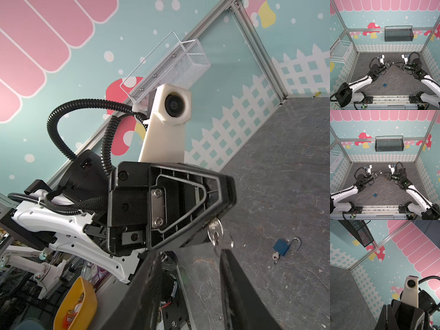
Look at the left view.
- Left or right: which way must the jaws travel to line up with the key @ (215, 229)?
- Right.
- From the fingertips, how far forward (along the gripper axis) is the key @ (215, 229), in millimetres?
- 28 mm.
